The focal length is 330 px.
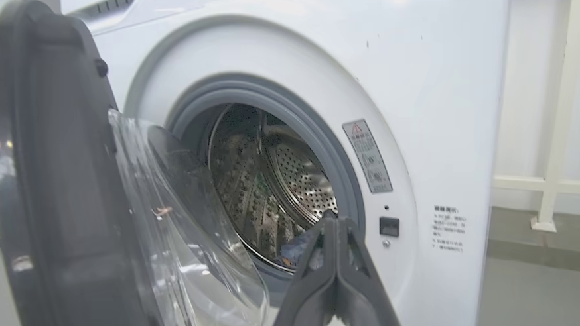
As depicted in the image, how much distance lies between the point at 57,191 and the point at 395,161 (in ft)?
0.851

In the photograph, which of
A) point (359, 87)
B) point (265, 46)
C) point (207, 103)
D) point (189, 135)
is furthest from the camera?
point (189, 135)

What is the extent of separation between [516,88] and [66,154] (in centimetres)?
108.0

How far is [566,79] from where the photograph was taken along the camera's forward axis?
775 mm

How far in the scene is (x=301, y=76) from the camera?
336 mm

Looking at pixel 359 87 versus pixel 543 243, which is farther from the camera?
pixel 543 243

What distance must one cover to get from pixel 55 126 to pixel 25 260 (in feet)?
0.187

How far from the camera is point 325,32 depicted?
297mm

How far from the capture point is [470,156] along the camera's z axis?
0.258 metres

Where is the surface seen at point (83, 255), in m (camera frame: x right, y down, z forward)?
(-0.082, 0.037, 0.136)

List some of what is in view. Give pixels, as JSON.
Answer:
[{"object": "perforated steel drum", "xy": [292, 182]}]

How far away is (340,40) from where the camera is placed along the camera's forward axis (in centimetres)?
29.1

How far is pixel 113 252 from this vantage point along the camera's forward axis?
146mm

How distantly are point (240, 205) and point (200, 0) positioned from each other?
0.407 metres

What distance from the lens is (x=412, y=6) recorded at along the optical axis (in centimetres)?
25.1

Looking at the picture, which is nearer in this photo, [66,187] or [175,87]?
[66,187]

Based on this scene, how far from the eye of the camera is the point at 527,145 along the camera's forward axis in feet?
2.984

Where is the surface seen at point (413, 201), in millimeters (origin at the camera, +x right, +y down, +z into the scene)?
(120, 38, 306)
